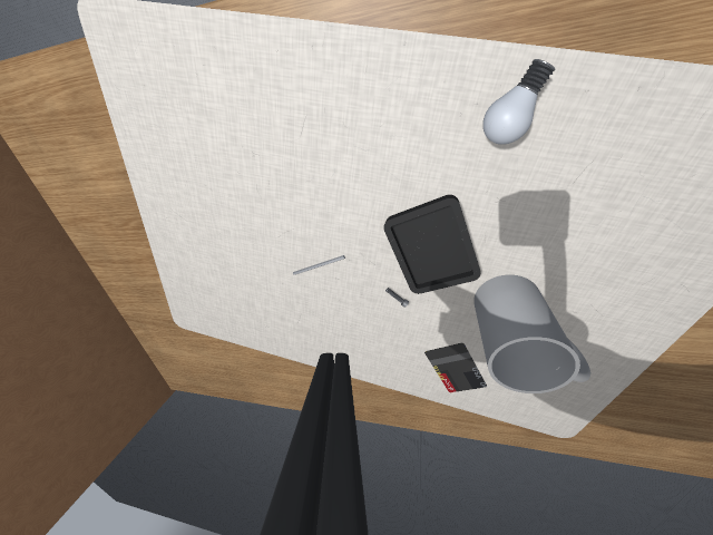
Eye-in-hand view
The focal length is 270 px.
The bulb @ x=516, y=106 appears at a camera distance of 19.3 centimetres.
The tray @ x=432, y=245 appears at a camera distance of 28.9 centimetres.
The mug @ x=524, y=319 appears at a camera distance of 22.9 centimetres.
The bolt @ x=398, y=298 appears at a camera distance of 32.8 centimetres.
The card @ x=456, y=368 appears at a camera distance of 37.1 centimetres.
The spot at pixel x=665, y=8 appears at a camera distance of 17.6 centimetres.
